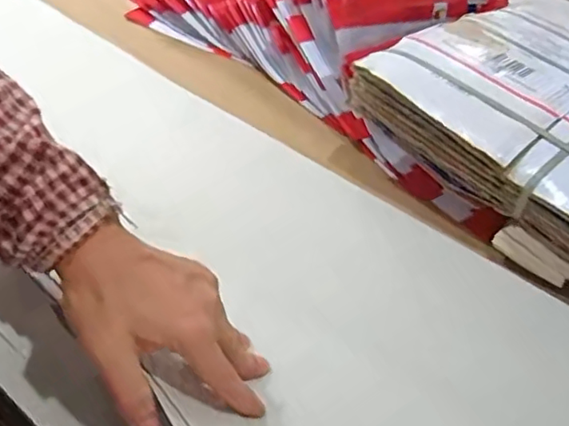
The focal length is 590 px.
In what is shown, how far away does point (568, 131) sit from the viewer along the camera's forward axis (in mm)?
578

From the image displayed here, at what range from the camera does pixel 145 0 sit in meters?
0.955

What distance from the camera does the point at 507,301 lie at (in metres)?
0.540

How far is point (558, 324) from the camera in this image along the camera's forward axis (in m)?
0.518

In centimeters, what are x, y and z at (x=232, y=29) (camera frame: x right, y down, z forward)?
(-7.5, -27.9, 89.3)

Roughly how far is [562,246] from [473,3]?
483 millimetres

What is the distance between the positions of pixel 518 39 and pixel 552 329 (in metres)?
0.400

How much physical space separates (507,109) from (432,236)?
0.156 metres

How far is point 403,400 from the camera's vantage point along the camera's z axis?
47.2 centimetres

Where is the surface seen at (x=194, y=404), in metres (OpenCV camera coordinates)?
(-0.052, 0.114, 0.373)

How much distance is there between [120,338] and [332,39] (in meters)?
0.552

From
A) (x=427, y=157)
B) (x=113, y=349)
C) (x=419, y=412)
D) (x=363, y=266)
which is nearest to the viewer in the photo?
(x=113, y=349)

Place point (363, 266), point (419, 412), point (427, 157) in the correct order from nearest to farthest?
1. point (419, 412)
2. point (363, 266)
3. point (427, 157)

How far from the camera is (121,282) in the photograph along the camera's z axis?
0.347m

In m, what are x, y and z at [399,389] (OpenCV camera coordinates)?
(0.093, 0.141, 0.478)

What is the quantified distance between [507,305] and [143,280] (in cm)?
34.3

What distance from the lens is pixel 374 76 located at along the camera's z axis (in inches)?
24.67

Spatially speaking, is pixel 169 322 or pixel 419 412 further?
pixel 419 412

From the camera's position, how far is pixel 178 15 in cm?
93.6

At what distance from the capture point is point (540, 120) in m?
0.586

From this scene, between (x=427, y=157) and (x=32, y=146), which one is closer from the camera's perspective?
(x=32, y=146)

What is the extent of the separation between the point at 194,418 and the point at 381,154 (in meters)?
0.439
